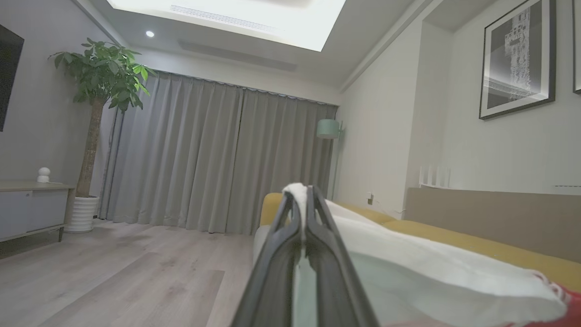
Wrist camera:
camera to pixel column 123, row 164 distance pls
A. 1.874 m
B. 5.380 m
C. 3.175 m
C
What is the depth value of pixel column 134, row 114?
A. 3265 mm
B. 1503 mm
A
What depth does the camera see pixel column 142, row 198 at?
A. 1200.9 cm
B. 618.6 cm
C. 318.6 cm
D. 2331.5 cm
C
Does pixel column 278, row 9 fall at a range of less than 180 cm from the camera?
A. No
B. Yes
A
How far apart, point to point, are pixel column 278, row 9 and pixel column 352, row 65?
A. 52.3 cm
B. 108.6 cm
B
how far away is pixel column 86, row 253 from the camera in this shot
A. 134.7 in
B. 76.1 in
B
